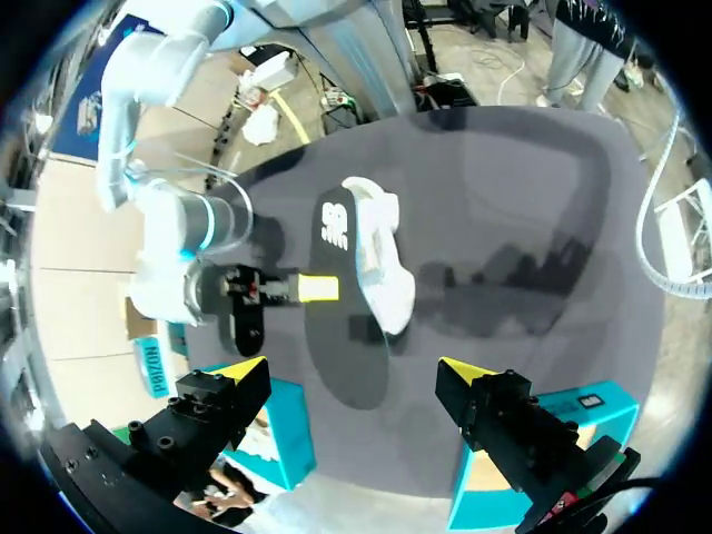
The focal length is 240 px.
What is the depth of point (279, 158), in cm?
61.0
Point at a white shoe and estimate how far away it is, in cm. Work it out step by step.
Pixel: (386, 284)
Opposite edges: (366, 179), (397, 333)
Size in the image = √((397 − 366)² + (333 − 179)²) = 157 px
Physical size ≈ 27.6 cm
Depth = focal length × physical size / size in the image = 240 × 27.6 / 157 = 42.2 cm
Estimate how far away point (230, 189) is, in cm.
69.7
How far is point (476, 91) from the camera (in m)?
1.036
